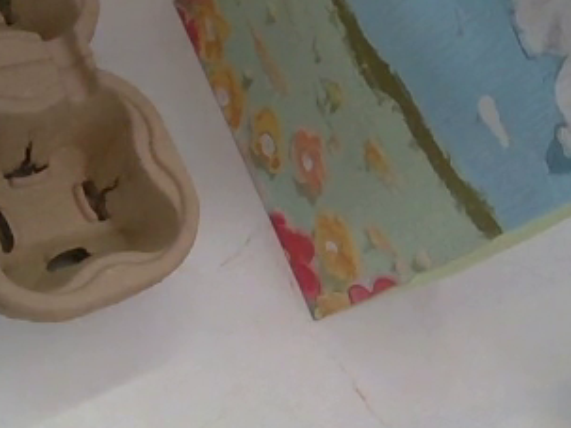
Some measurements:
### What's the range from the camera to the point at [97, 251]? Use a full sentence.
From the viewpoint of this photo, the point at [97, 251] is 14 inches away.

### Is the point at [234, 170] or the point at [419, 115] the nearer one? Use a full sentence.
Of the point at [234, 170] and the point at [419, 115], the camera is closer to the point at [419, 115].

### Could you estimate how far the point at [334, 406] is from the camera? Use a full sentence.
The distance between the lens and the point at [334, 406] is 16 inches.

### Please estimate how far the point at [330, 187] lies from the point at [97, 251]. Use a full sentence.
In the real scene, the point at [330, 187] and the point at [97, 251] are separated by 5 inches, point to point.

### I'd like the distance from the camera to the point at [74, 423]. Use a full sentence.
The camera sees the point at [74, 423] at a depth of 13 inches.

